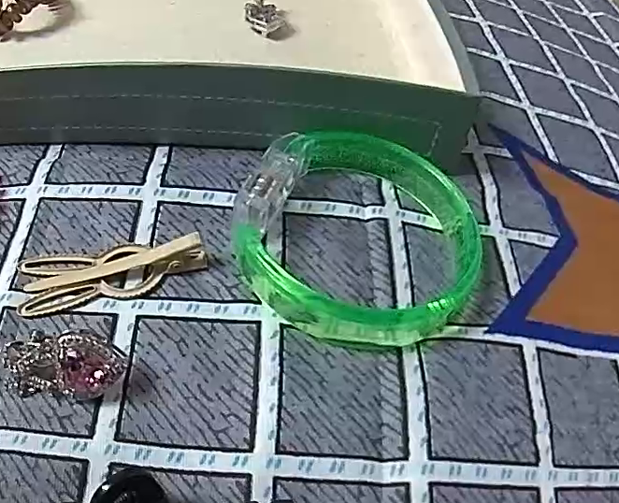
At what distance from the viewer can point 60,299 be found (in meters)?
0.150

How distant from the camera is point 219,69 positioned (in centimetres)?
17.2

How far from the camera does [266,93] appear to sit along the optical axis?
18.0cm

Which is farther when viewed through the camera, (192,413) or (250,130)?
(250,130)

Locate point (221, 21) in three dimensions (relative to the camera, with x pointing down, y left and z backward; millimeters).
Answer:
(-111, 36, -257)

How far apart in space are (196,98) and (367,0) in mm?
166

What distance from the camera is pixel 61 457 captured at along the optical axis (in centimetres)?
12.1

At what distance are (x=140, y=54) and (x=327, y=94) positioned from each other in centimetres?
9.7

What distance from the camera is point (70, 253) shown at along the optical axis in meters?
0.161

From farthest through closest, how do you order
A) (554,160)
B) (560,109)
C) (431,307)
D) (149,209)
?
1. (560,109)
2. (554,160)
3. (149,209)
4. (431,307)

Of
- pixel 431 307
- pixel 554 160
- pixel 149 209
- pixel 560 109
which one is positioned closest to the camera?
pixel 431 307

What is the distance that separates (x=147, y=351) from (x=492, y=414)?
0.094m

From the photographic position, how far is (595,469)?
14.2 cm

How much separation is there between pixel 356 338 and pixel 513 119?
0.488 ft

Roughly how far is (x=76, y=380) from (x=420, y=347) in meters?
0.093

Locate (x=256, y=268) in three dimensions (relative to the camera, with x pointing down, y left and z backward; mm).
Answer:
(5, 14, -151)

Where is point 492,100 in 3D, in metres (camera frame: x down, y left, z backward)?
(-0.071, -0.085, -0.249)

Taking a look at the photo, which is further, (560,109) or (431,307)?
(560,109)

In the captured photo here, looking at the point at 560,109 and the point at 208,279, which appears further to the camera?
the point at 560,109

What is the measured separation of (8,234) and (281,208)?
8.6 cm

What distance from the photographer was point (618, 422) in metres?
0.154

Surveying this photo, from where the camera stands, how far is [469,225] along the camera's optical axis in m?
0.176

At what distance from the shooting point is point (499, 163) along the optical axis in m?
0.217
